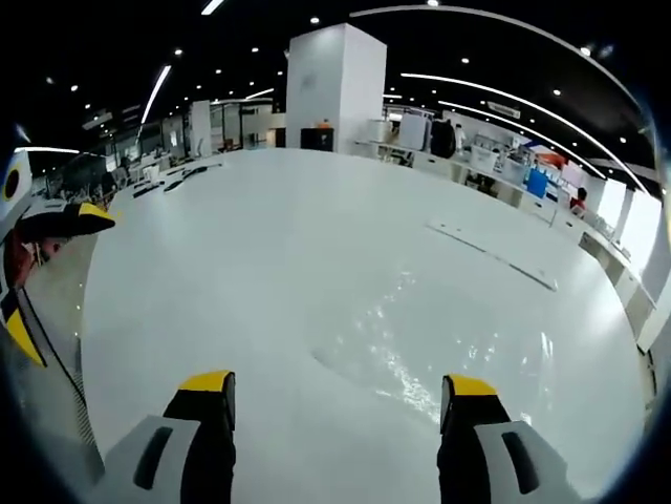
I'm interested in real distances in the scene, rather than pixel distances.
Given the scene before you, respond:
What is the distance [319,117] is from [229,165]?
159.3cm

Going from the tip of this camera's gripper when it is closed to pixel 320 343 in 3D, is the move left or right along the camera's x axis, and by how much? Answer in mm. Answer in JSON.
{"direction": "left", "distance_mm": 26}

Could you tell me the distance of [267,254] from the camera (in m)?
0.297

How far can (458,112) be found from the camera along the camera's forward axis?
4130 mm

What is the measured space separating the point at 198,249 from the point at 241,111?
653.5cm

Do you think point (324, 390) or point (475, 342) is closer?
point (324, 390)

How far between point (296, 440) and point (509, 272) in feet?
1.302

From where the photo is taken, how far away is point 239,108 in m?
4.480

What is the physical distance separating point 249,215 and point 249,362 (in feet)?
1.030

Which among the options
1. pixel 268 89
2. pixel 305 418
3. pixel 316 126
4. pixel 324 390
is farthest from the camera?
pixel 268 89

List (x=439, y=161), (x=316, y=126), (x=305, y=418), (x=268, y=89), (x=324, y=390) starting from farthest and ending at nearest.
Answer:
1. (x=268, y=89)
2. (x=316, y=126)
3. (x=439, y=161)
4. (x=324, y=390)
5. (x=305, y=418)

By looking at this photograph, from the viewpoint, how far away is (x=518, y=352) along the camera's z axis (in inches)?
6.91

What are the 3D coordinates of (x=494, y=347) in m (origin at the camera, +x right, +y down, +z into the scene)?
(0.172, 0.084, 0.185)

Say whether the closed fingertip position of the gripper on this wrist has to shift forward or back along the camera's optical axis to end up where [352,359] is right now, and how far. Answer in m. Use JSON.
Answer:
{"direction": "forward", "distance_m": 0.051}

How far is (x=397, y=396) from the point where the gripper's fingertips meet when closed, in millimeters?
63

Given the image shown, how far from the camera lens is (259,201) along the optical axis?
1.537 feet

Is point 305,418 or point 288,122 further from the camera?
point 288,122

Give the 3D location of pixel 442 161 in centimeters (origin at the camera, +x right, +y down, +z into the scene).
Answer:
(99.3, -101.0, 171.3)

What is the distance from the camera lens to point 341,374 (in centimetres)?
16.6

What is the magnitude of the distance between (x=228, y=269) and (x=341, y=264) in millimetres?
150

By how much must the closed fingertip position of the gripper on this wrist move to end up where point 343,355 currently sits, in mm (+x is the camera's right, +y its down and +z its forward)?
(-5, 19, 53)

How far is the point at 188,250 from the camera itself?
0.968 ft

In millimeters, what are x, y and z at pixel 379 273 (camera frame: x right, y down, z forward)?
(54, 5, 278)

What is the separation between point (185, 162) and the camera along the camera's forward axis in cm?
407.9

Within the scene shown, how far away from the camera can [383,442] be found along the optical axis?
0.119m

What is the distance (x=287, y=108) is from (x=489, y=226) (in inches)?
103.49

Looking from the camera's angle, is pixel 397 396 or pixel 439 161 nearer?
pixel 397 396
